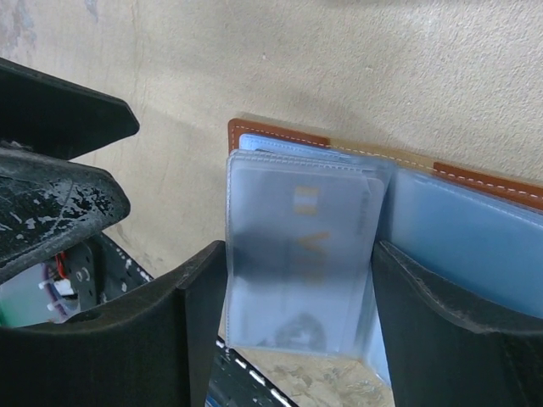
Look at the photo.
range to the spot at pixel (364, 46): 13.2 cm
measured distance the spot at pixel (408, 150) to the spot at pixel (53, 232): 11.2 cm
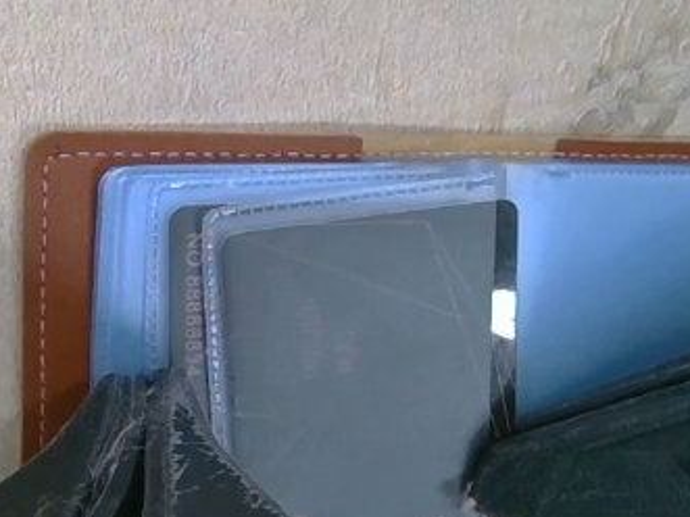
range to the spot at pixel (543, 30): 17.5 cm
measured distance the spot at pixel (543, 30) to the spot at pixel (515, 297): 5.0 cm
